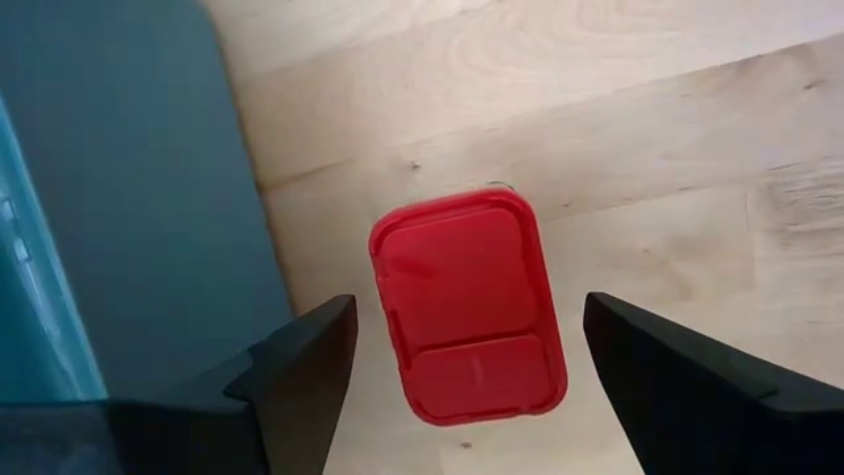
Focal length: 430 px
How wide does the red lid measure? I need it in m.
0.049 m

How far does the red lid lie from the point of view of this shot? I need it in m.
0.124 m

